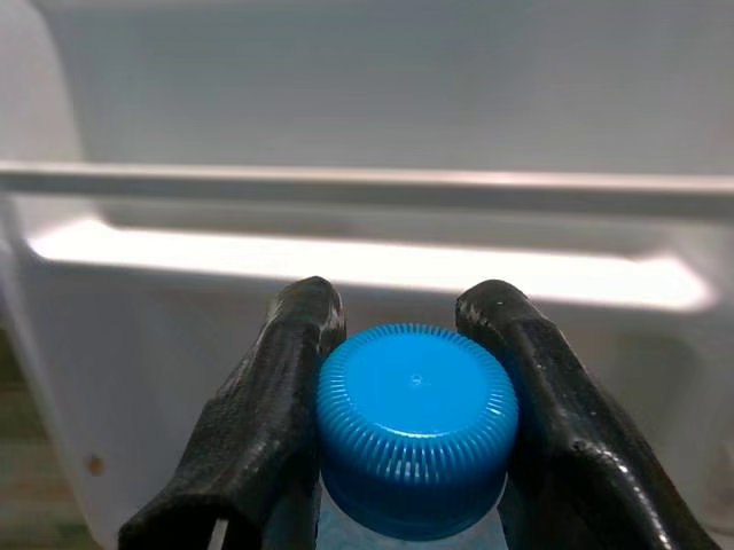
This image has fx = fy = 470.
Along the viewing direction, how far away is point [260, 190]? Answer in a sentence.
Answer: The camera is 0.180 metres from point [260, 190].
Estimate the true distance between point [295, 177] and point [135, 173]. Answer in a sentence.
Answer: It's about 0.073 metres.
Depth estimate for point [2, 155], please. Tell me briefly.
Answer: Depth: 0.222 metres.
From the camera, how far is point [562, 385]? Tell me briefly.
Answer: Approximately 0.062 metres.
How far back from the lens is point [135, 173]? Tell me briefly.
Answer: 0.194 metres.
What's the z-distance of point [295, 177] from the camera? Answer in a sentence.
Answer: I'd estimate 0.175 metres.
